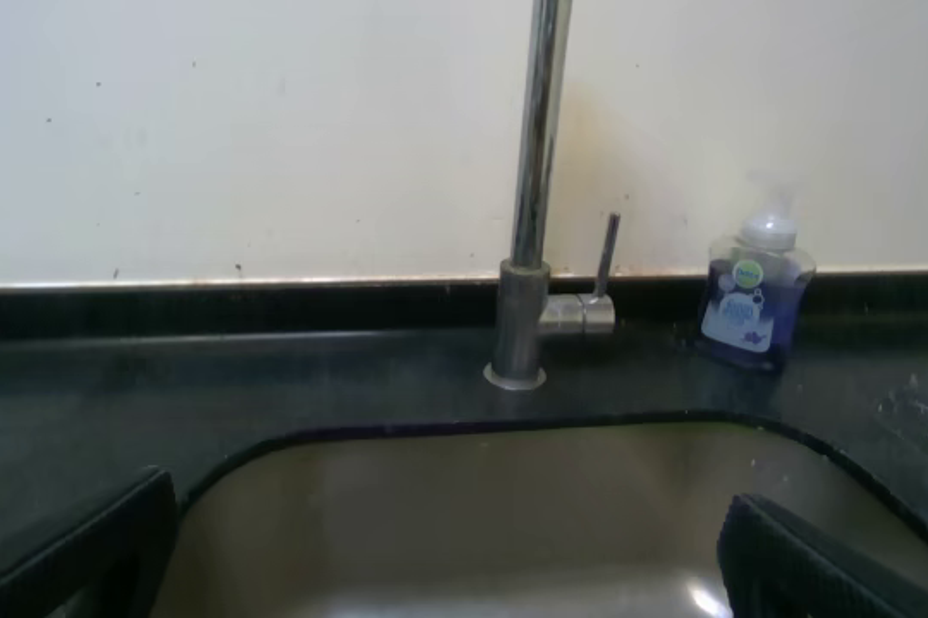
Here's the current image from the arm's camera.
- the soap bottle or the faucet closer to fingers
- My pick is the faucet.
